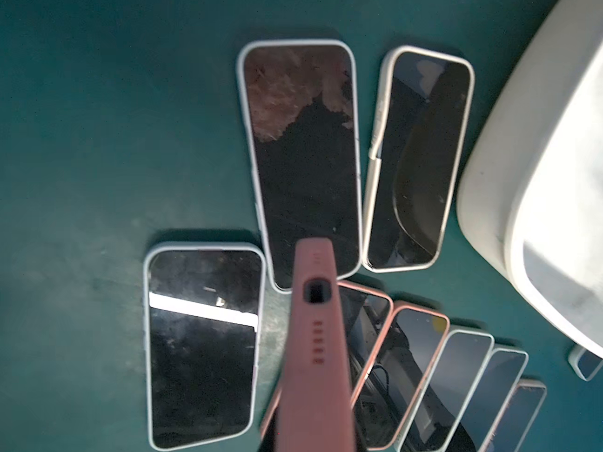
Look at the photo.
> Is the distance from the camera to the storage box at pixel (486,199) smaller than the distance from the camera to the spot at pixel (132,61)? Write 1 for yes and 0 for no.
0
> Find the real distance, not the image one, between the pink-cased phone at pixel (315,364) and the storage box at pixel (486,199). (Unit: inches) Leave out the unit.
7.7
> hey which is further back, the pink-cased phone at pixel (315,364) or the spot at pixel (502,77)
spot at pixel (502,77)
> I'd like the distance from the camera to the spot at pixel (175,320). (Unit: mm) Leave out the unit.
213
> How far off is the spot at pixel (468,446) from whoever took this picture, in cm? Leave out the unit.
38.0
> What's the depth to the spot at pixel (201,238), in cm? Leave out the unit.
20.8
